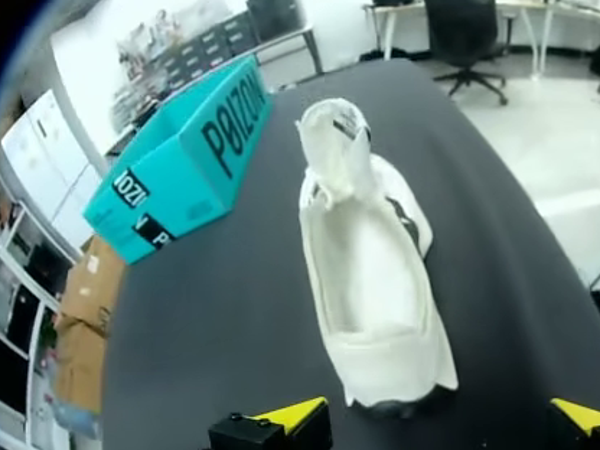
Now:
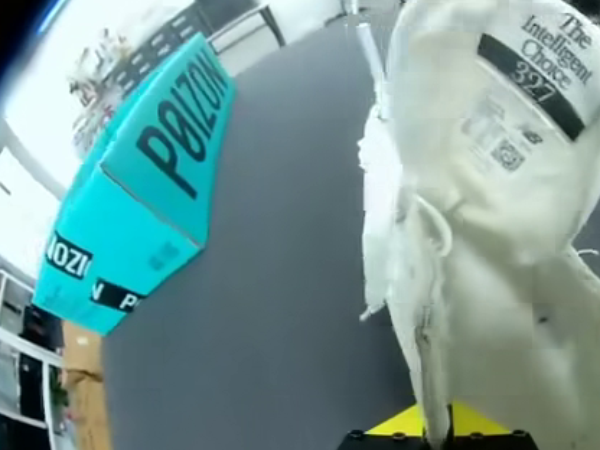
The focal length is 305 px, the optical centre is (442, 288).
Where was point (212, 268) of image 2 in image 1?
[233, 225]
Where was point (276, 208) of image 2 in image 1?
[283, 194]
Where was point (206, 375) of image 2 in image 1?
[210, 288]
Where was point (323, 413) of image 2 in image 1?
[278, 310]
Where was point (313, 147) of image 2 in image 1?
hidden
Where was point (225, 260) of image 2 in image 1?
[243, 221]
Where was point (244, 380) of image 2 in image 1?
[235, 290]
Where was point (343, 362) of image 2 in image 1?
[299, 281]
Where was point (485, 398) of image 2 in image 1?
hidden
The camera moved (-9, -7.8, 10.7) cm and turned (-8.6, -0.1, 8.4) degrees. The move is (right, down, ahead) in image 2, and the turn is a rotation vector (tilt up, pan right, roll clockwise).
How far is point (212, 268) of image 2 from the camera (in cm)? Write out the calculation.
In image 1: (233, 225)
Lens distortion: too large to triangulate
Depth by eye ~ 23.3 cm
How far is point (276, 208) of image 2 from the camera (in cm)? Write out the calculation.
In image 1: (283, 194)
Lens distortion: too large to triangulate
Depth by eye ~ 24.5 cm
